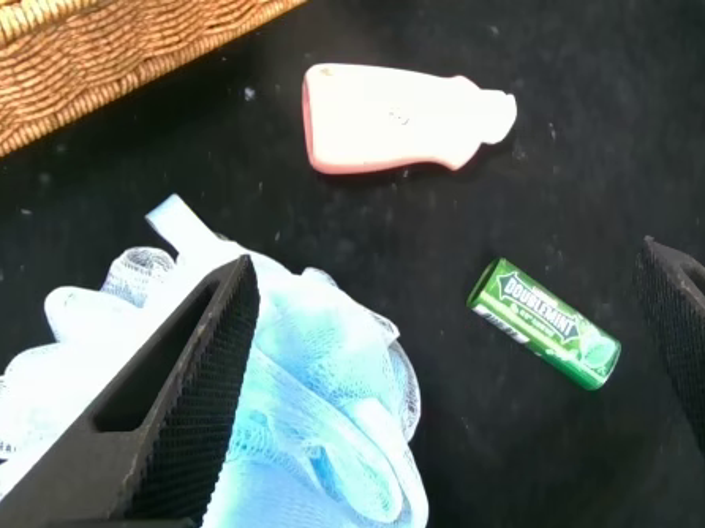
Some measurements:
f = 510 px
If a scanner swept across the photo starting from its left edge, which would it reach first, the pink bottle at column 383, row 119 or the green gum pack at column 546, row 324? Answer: the pink bottle
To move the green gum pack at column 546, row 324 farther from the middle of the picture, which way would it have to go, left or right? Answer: right
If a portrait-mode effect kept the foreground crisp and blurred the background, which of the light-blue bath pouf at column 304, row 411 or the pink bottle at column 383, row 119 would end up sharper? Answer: the light-blue bath pouf
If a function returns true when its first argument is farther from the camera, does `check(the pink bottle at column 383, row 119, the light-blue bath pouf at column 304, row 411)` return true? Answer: yes
